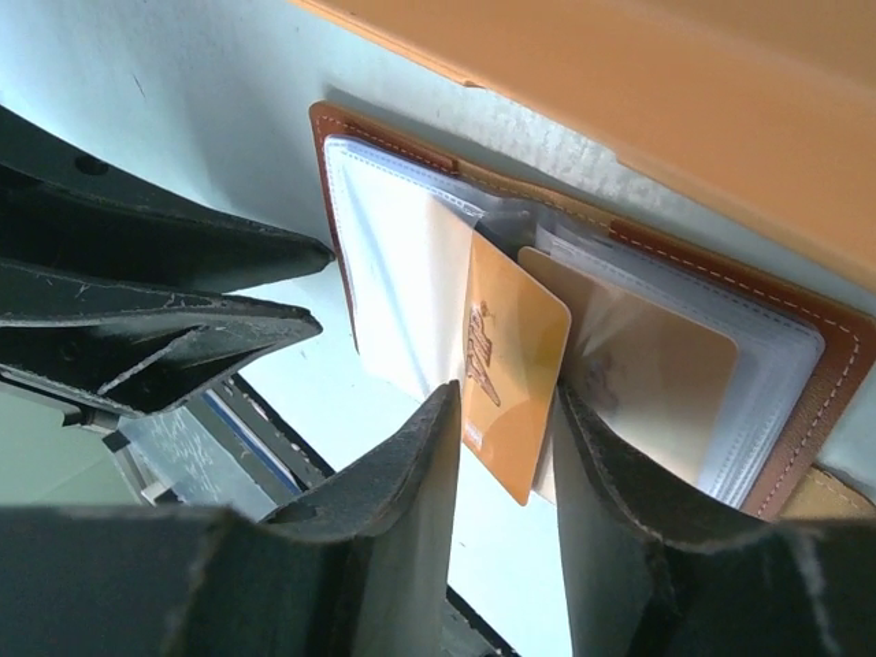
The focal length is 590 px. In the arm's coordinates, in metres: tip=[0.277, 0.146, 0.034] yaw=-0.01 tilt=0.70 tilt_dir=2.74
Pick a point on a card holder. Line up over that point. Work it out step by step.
Card holder: at (850, 331)
Going straight down, the gripper lands at: (523, 379)
Gap right in the picture ≈ 0.065 m
Gap up in the picture ≈ 0.039 m
Picture right, in the arm's axes = (cos(yaw), sin(yaw)) = (cos(-0.01), sin(-0.01)) = (1.000, -0.010)
Picture up, in the arm's axes = (-sin(yaw), cos(yaw)) = (0.010, 1.000)
Move = gap right · picture right + gap up · picture up = 0.065 · (1.000, -0.010) + 0.039 · (0.010, 1.000) = (0.065, 0.038) m
Goal = tip + move = (0.277, 0.146) + (0.065, 0.038) = (0.342, 0.184) m
Length of the move = √(0.065² + 0.038²) = 0.075 m
Already lined up (within 0.02 m)? 0.075 ≥ 0.02, so no
